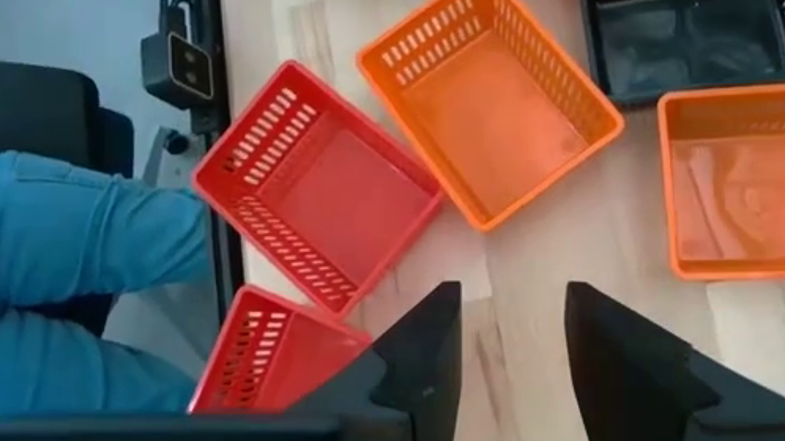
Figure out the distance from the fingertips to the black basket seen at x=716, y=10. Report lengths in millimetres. 356 mm.
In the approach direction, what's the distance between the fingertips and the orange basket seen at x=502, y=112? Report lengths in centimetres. 29.6 cm.
